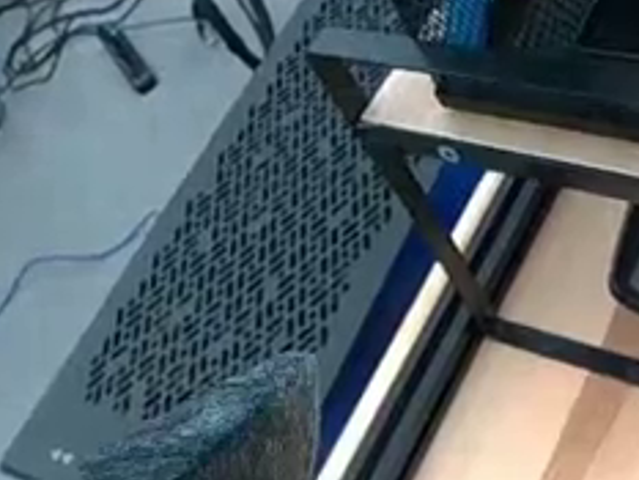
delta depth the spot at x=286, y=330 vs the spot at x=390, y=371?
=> It's 10.1 inches deeper.
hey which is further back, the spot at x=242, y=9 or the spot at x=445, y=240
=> It's the spot at x=242, y=9.
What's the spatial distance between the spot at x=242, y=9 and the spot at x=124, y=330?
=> Around 45.4 inches, point to point.
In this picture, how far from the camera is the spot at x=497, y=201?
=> Around 16.0 inches.
